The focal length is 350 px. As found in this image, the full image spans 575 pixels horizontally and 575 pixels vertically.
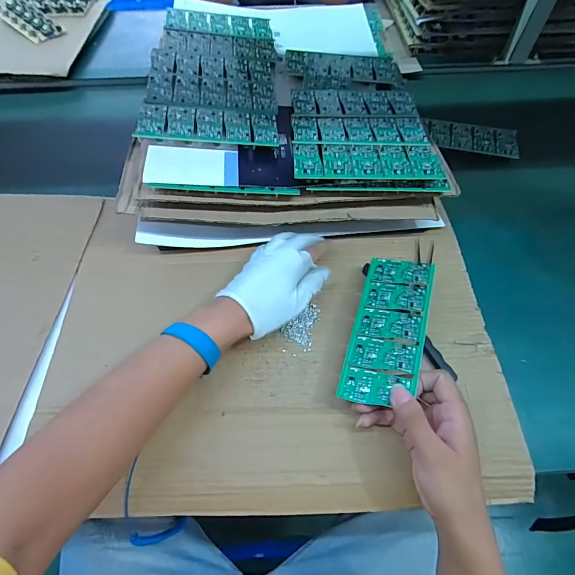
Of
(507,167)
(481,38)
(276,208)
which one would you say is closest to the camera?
(276,208)

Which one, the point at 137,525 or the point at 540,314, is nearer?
the point at 540,314

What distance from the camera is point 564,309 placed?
452mm

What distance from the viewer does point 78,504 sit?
10.34 inches

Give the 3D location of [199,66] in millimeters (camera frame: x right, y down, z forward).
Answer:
(-133, -331, 531)

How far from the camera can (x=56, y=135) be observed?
698 mm

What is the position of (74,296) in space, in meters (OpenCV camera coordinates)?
(-0.265, 0.012, 0.442)

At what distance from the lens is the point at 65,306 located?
43.7 cm

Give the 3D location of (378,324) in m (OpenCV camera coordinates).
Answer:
(0.099, 0.040, 0.386)

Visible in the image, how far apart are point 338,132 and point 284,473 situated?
413 millimetres

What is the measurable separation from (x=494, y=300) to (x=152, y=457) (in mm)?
485

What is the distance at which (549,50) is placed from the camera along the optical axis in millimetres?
731

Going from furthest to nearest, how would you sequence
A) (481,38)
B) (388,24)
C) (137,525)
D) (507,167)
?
(388,24)
(481,38)
(507,167)
(137,525)

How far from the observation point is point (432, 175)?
0.424 metres

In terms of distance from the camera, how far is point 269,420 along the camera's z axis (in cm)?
37.2

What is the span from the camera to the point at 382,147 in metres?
0.453

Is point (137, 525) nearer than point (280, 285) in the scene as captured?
No

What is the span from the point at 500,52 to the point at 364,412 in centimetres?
79.8

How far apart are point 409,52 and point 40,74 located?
744 mm

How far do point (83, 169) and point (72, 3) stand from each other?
0.453 metres

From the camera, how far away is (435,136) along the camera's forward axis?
60.1 cm

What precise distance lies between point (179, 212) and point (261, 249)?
0.113m

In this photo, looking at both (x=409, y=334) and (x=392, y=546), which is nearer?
(x=409, y=334)
